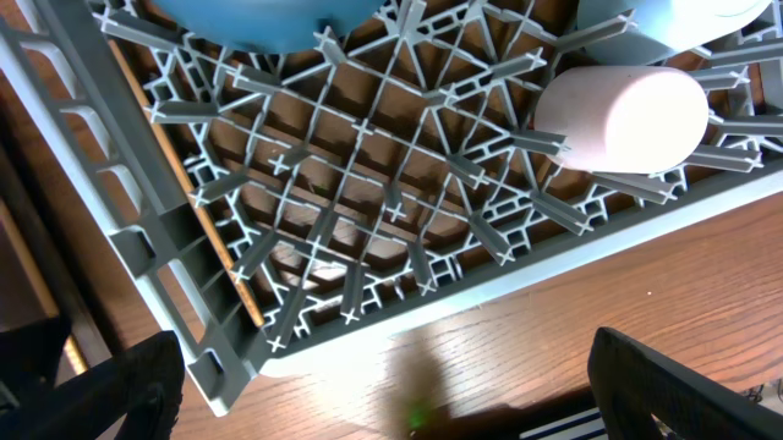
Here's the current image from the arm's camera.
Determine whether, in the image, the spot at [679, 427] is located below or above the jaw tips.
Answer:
below
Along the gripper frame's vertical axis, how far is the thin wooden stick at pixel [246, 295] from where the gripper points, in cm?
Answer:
down 12.5
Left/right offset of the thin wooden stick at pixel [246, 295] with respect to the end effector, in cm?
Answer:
left 11.9
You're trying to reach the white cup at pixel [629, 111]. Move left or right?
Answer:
right
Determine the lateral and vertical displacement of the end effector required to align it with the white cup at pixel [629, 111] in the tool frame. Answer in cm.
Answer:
right 13.0 and up 3.5
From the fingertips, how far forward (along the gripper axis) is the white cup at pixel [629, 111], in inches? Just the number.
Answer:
5.8
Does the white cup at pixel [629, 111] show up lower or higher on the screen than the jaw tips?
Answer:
higher
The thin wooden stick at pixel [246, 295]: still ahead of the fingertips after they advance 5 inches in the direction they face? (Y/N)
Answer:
Y
